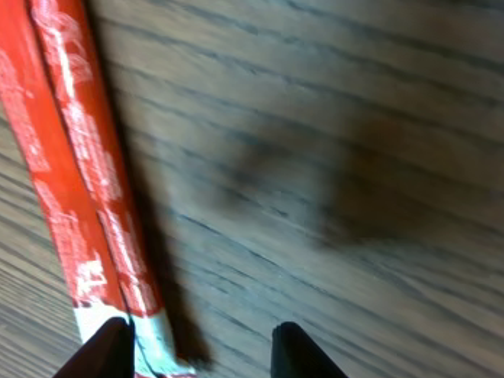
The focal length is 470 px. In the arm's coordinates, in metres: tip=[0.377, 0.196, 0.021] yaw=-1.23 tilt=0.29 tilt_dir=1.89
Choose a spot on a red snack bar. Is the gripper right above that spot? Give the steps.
Red snack bar: pixel (26, 15)
Where the gripper would land: (238, 266)
Gap right in the image ≈ -0.046 m
Gap up in the image ≈ 0.060 m
Image right, in the arm's axes = (cos(yaw), sin(yaw)) = (cos(-1.23), sin(-1.23)) = (0.334, -0.942)
Image up, in the arm's axes = (-sin(yaw), cos(yaw)) = (0.942, 0.334)
Move = gap right × image right + gap up × image up = -0.046 × (0.334, -0.942) + 0.060 × (0.942, 0.334) = (0.041, 0.063) m
Goal = tip + move = (0.377, 0.196) + (0.041, 0.063) = (0.418, 0.259) m
Length of the move = √(0.041² + 0.063²) = 0.075 m
Lined up (within 0.02 m)? 0.075 ≥ 0.02, so no
